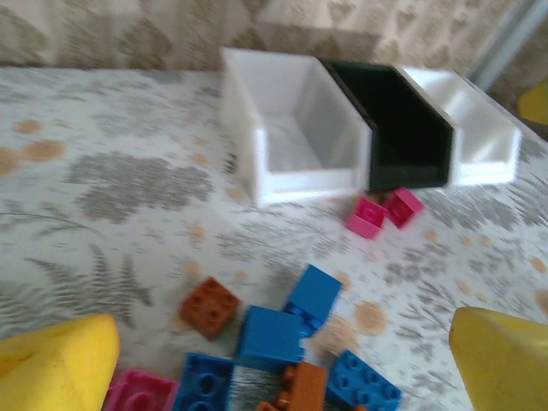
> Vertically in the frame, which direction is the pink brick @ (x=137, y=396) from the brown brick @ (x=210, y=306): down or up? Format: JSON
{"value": "down"}
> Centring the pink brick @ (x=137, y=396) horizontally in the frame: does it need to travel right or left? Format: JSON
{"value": "right"}
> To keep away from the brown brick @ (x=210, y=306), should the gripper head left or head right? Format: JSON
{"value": "right"}
